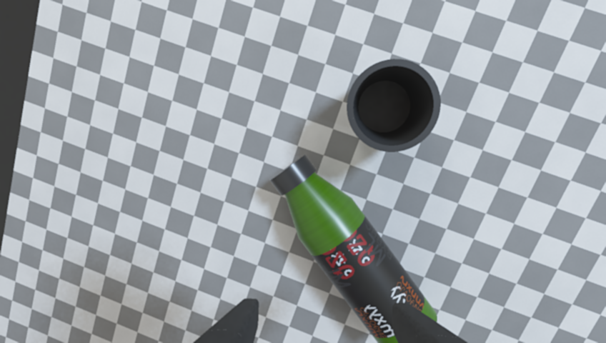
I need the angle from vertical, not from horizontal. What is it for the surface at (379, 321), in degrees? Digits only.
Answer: 73
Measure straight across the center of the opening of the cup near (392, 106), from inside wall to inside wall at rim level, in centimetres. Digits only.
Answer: 4.2
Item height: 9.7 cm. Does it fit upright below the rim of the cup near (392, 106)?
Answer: no
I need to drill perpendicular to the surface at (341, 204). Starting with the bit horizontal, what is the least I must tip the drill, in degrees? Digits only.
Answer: 35
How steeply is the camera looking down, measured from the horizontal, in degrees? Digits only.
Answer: 77
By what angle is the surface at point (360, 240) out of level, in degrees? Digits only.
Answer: 39
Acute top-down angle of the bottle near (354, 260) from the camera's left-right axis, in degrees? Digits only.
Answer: 53
